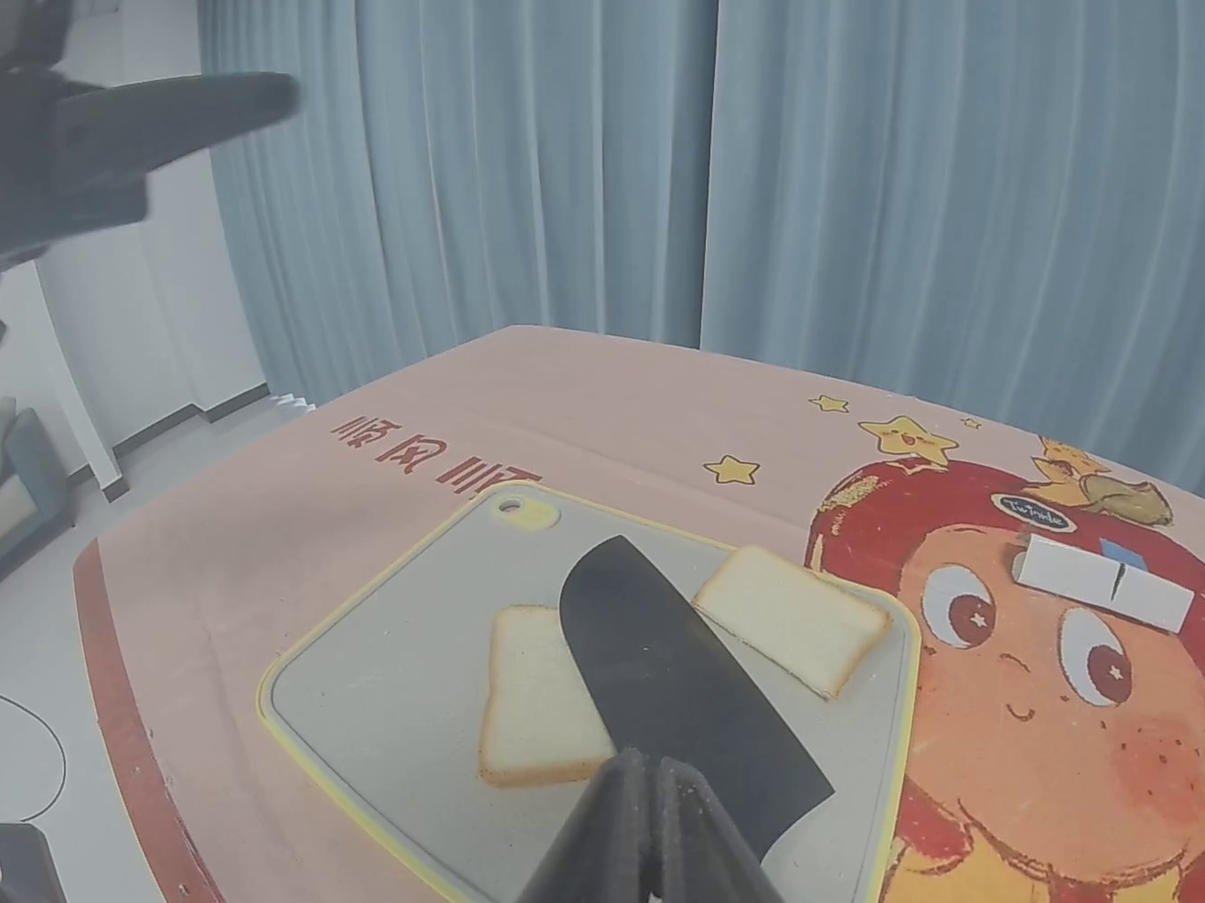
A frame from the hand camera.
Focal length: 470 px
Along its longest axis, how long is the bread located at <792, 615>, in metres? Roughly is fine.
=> 0.08m
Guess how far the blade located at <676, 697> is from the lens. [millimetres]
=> 173mm
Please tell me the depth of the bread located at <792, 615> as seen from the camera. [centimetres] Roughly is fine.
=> 21cm
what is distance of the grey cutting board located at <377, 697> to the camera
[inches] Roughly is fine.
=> 7in
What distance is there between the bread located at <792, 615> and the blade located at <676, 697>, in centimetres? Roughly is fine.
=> 7cm
